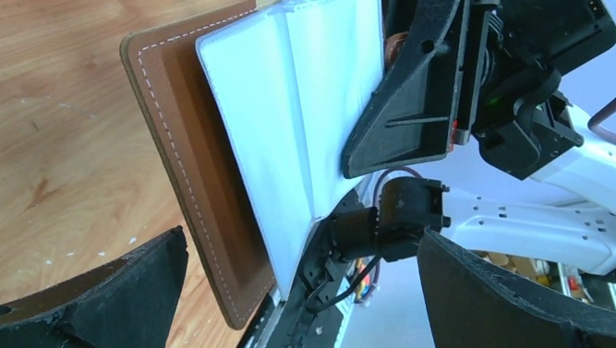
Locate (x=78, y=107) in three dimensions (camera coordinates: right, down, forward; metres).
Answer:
(-0.170, -0.049, 0.295)

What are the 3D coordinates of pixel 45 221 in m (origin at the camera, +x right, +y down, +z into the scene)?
(-0.171, 0.031, 0.256)

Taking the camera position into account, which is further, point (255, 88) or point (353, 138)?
point (353, 138)

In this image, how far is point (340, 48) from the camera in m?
0.18

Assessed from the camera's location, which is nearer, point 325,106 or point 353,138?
point 325,106

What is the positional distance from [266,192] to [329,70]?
63 millimetres

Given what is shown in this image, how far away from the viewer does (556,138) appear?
0.32 meters

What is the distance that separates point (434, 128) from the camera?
23.5 cm

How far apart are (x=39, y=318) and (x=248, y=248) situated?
0.272 feet

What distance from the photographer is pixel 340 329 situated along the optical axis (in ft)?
1.61

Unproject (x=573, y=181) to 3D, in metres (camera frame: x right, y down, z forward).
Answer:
(0.238, 0.007, 0.356)

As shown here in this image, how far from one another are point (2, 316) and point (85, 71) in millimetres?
286

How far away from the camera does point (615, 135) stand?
0.35 meters

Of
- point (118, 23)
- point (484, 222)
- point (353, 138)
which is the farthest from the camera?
point (484, 222)

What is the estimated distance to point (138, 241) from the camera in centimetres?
30.7

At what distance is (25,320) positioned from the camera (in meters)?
0.06

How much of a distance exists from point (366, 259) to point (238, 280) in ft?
1.58

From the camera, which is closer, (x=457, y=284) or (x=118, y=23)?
(x=457, y=284)

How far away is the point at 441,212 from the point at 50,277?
0.37 meters

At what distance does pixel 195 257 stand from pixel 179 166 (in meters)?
0.25

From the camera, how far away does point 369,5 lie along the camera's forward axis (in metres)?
0.19

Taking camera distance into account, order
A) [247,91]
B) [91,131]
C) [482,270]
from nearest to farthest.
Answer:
[482,270]
[247,91]
[91,131]

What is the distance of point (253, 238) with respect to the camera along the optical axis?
0.15 metres
